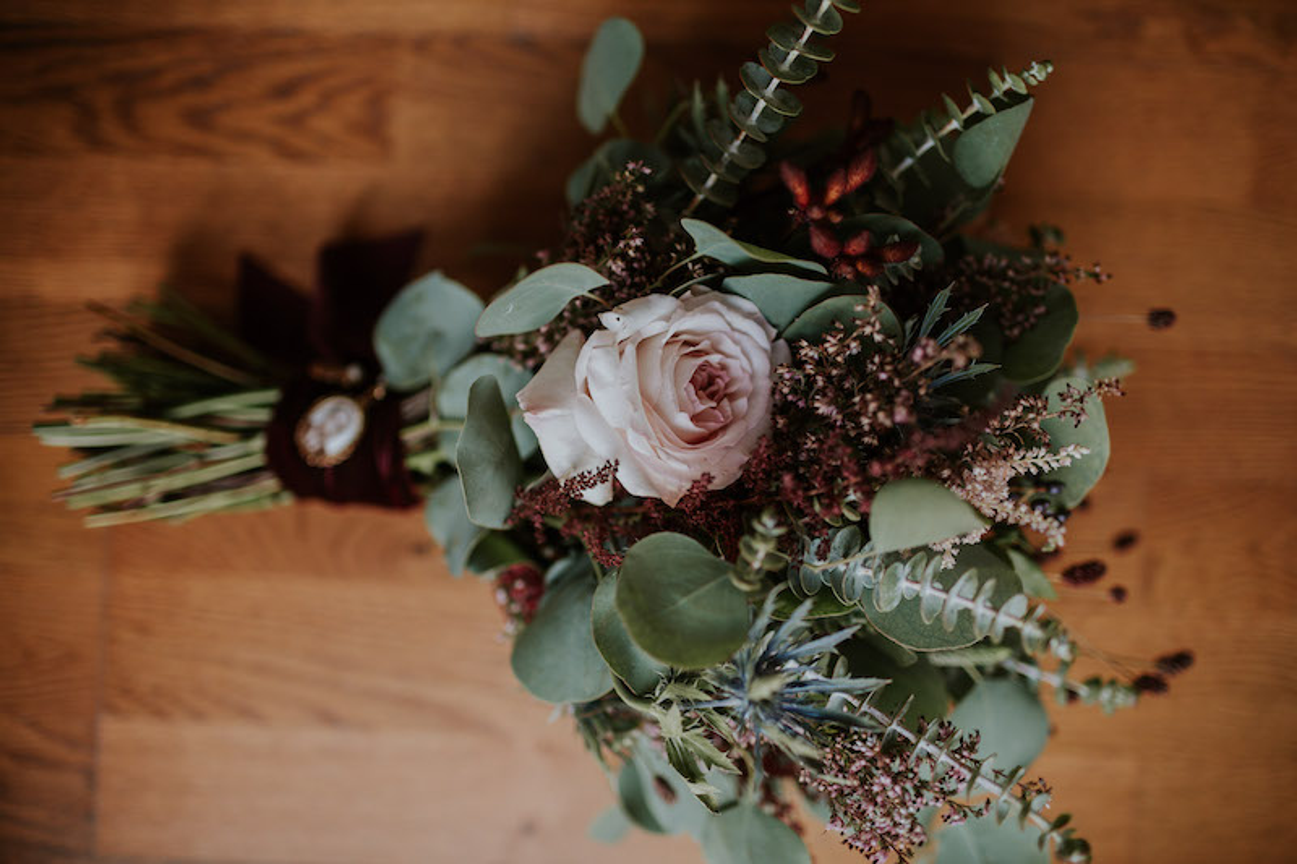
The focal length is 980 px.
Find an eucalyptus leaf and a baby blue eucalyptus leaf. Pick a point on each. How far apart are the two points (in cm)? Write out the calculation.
Eucalyptus leaf: pixel (934, 629), depth ~ 33.1 cm
Baby blue eucalyptus leaf: pixel (488, 456), depth ~ 36.2 cm
Offset across the image ~ 16.7 cm
Depth offset = 36.2 - 33.1 = 3.1 cm
Distance = sqrt(offset across the image**2 + depth offset**2) = sqrt(16.7**2 + 3.1**2) = 17.0 cm
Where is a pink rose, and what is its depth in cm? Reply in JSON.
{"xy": [657, 396], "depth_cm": 32.9}
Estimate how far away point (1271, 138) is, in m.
0.528
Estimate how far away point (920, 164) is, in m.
0.418
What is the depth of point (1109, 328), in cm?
52.7
